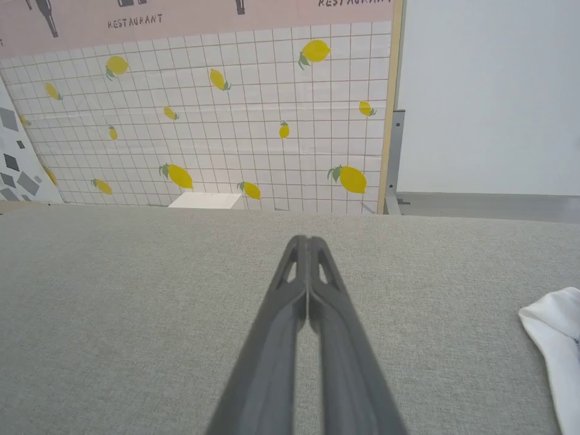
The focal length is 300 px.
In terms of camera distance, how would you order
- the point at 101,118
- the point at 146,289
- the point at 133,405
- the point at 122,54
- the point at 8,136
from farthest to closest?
the point at 8,136
the point at 101,118
the point at 122,54
the point at 146,289
the point at 133,405

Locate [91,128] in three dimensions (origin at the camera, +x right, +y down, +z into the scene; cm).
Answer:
(-68.2, -30.7, 102.5)

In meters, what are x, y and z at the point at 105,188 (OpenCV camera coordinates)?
(-0.713, -0.111, 1.160)

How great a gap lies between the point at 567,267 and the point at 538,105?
2.683 ft

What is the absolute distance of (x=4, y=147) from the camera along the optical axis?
1.152m

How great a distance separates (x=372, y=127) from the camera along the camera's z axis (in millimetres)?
829

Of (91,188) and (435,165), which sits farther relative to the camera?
(91,188)

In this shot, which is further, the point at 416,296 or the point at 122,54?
the point at 122,54

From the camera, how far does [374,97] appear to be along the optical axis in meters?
0.789

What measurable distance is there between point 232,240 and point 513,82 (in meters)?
0.965

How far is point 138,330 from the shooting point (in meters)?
0.269

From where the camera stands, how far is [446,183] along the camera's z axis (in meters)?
1.041

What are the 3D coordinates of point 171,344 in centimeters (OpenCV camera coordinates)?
(-10.0, 10.8, 25.3)

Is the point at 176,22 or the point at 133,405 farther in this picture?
the point at 176,22

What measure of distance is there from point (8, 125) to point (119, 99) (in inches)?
20.91

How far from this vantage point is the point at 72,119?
102.3 cm

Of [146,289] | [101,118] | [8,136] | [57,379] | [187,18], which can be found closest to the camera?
[57,379]

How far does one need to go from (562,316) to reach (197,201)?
964 millimetres

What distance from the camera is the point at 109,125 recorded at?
100.7 cm

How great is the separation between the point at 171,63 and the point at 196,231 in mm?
672

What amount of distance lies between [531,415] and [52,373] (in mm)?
354

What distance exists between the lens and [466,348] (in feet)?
0.747

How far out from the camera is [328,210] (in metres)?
0.980
